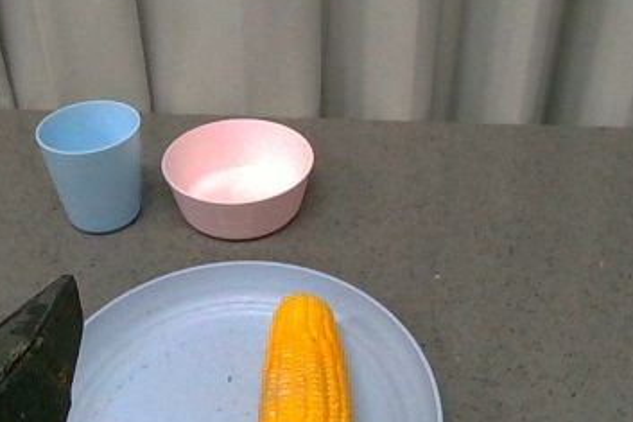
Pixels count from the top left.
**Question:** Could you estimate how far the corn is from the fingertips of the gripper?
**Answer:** approx. 27.9 centimeters

